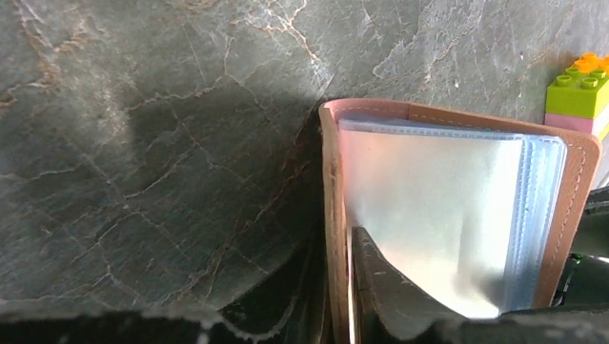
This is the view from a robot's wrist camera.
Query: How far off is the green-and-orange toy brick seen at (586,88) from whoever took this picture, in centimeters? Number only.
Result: 25
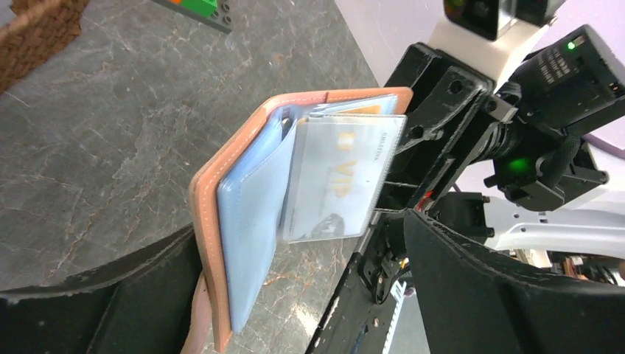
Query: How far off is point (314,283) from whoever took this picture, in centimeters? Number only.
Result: 37
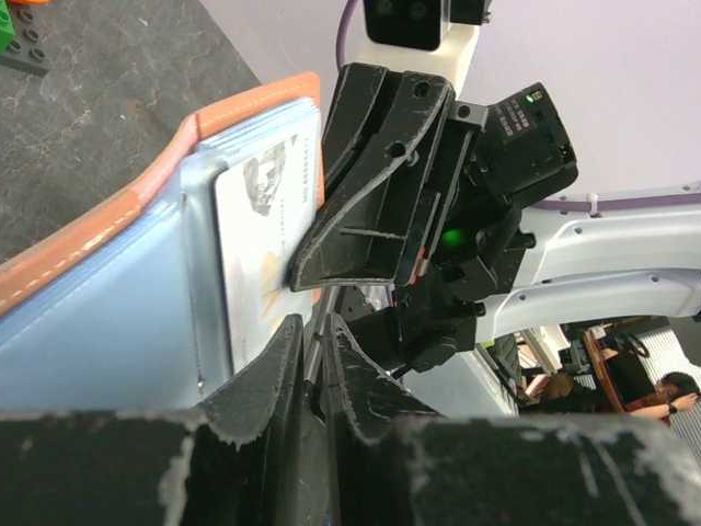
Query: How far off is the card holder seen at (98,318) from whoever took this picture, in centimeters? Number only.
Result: 9
